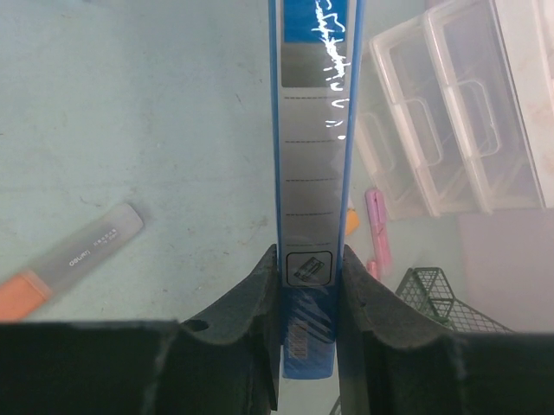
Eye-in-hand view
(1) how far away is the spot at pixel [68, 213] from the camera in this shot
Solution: 27.0 cm
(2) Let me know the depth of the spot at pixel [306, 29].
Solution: 7.9 cm
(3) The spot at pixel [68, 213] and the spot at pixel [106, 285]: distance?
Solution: 5.7 cm
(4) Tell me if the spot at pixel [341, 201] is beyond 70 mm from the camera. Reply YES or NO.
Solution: YES
